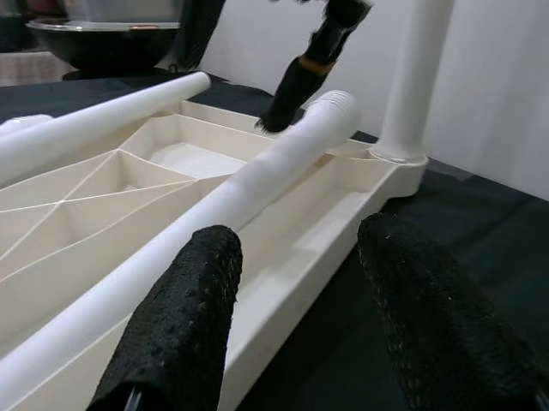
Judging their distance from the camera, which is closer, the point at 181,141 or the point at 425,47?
the point at 425,47

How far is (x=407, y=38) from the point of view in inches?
12.68

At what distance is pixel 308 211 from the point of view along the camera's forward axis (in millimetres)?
330

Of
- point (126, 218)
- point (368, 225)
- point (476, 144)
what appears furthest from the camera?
point (476, 144)

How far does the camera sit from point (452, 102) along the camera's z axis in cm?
44.4

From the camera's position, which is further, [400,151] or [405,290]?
[400,151]

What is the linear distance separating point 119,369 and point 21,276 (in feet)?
0.56

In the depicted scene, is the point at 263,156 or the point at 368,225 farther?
the point at 263,156

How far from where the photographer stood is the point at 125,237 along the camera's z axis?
23.0 centimetres

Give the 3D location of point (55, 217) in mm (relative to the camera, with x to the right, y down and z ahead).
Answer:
(-156, 4, 242)

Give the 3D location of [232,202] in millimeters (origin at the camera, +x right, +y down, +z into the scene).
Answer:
(-32, -5, 235)

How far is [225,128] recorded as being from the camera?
425 mm

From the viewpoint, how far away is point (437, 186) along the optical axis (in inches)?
16.03

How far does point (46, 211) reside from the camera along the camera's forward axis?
24.2 centimetres

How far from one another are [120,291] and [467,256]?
262mm

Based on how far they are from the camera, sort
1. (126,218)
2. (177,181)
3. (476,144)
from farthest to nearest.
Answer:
(476,144)
(177,181)
(126,218)

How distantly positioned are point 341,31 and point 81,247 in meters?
0.19

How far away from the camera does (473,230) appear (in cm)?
32.5

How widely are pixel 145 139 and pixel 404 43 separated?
29.3 cm

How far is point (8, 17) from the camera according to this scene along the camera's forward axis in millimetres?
832

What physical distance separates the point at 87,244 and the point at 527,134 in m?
0.45

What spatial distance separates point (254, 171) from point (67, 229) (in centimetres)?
14.0

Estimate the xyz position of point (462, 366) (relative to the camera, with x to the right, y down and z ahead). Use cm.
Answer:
(2.9, 2.5, 5.6)
